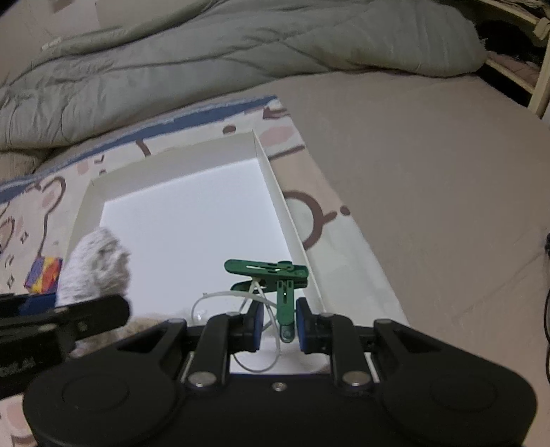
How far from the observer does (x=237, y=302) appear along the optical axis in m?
0.248

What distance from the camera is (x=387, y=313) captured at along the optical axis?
0.217 meters

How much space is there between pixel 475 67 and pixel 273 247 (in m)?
0.999

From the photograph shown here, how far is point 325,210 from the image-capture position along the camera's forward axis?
0.293 metres

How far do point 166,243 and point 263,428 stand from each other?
11.79 inches

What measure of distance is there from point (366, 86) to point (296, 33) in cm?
22.8

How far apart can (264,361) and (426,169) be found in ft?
1.220

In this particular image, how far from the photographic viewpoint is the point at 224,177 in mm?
373

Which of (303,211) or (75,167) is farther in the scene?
(75,167)

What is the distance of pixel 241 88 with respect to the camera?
593 millimetres

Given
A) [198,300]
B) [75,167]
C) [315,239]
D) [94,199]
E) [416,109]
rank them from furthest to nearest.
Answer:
1. [416,109]
2. [75,167]
3. [94,199]
4. [315,239]
5. [198,300]

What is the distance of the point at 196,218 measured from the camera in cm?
32.9

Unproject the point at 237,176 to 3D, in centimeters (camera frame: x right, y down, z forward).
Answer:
(-5.3, -6.8, 37.2)

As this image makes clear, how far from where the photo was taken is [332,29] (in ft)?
1.840

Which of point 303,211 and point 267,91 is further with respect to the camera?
point 267,91

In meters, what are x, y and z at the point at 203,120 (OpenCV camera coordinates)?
(-0.144, -0.206, 0.485)

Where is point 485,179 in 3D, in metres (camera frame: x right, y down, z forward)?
(0.373, -0.086, 0.352)

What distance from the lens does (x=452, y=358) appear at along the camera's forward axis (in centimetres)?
5.3

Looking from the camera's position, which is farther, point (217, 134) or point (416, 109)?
point (416, 109)

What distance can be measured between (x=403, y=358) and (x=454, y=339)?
0.766ft

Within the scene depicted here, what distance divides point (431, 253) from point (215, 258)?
10.10 inches

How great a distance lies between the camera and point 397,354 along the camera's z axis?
6.1 cm

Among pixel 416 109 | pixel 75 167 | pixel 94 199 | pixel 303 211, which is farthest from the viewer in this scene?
pixel 416 109
